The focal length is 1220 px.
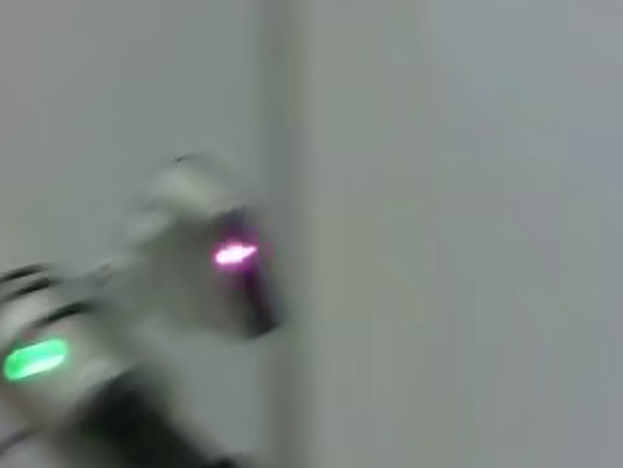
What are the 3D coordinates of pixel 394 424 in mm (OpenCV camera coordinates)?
(79, 183, 1161)

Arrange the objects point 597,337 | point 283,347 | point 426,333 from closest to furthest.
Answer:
point 597,337, point 426,333, point 283,347

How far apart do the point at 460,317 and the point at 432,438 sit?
12.4cm

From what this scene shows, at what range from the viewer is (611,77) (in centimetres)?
79.9

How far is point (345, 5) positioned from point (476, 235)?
408mm

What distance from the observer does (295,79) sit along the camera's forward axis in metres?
1.51

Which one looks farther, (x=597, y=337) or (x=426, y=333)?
(x=426, y=333)

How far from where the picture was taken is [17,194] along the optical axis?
4.993 ft

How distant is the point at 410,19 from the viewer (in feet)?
3.69

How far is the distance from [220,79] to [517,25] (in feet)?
2.25

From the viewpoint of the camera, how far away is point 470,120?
99.8 centimetres

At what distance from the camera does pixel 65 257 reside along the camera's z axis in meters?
1.51

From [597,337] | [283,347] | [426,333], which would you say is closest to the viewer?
[597,337]

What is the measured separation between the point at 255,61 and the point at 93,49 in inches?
7.94

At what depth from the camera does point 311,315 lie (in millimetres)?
1427

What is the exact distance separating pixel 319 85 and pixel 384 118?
0.22 metres

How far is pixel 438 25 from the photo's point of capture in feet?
3.48

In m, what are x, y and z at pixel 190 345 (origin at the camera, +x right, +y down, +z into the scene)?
(-0.150, 0.139, 1.511)

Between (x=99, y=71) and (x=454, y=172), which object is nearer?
(x=454, y=172)

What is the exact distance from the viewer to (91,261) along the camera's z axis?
1515 millimetres

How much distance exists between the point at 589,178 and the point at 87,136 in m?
0.85

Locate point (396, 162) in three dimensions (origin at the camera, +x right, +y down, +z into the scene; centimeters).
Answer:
(8.0, -6.8, 115.6)

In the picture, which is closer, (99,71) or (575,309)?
(575,309)
